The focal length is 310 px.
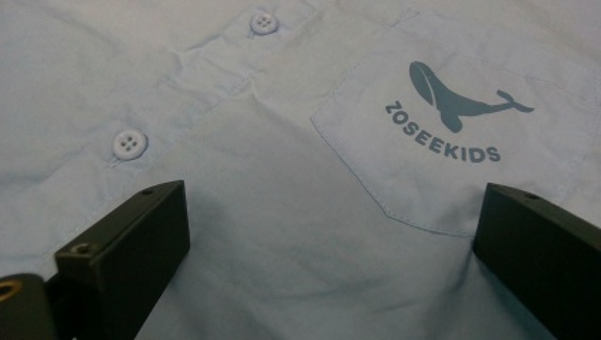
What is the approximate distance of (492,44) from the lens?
0.251 meters

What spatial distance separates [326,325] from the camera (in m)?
0.169

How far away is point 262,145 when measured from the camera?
0.213 meters

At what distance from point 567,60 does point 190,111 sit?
0.299 m

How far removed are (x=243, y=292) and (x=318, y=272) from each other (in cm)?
4.5

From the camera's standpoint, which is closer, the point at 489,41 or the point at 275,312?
the point at 275,312

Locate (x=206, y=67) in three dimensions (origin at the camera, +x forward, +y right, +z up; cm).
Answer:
(24.6, -7.5, 8.2)

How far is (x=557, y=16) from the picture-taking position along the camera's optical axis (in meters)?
0.272

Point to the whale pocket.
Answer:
(454, 133)

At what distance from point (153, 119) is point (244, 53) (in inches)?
3.51

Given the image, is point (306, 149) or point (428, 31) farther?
point (428, 31)

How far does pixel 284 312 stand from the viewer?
0.171 meters

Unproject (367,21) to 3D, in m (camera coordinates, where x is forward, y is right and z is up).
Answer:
(0.263, 0.058, 0.127)

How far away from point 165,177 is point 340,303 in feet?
0.442

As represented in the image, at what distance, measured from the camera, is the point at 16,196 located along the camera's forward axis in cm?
20.3

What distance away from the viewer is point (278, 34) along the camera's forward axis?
25.8cm

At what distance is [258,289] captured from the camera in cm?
17.6
